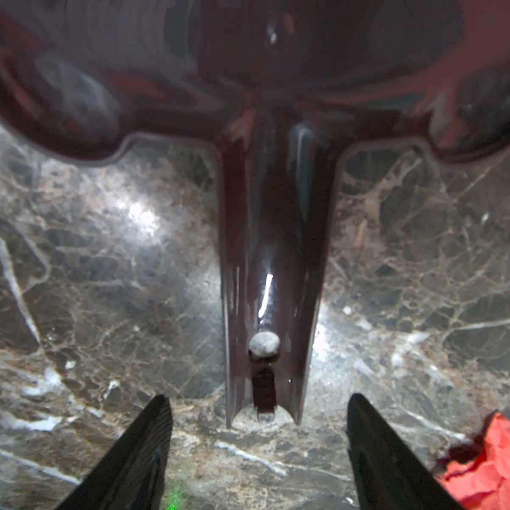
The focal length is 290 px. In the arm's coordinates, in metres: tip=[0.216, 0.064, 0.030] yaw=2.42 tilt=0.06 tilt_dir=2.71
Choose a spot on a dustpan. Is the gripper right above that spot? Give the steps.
Dustpan: at (272, 264)
Where the gripper would land: (250, 354)
Gap right in the picture ≈ 0.008 m
Gap up in the picture ≈ 0.039 m
Picture right, in the arm's axes = (cos(yaw), sin(yaw)) = (cos(2.42), sin(2.42)) = (-0.751, 0.661)
Picture up, in the arm's axes = (-sin(yaw), cos(yaw)) = (-0.661, -0.751)
Move = gap right × picture right + gap up × picture up = 0.008 × (-0.751, 0.661) + 0.039 × (-0.661, -0.751) = (-0.032, -0.024) m
Goal = tip + move = (0.216, 0.064) + (-0.032, -0.024) = (0.184, 0.040) m
Length of the move = √((-0.032)² + (-0.024)²) = 0.040 m
Lined up (within 0.02 m)? 0.040 ≥ 0.02, so no
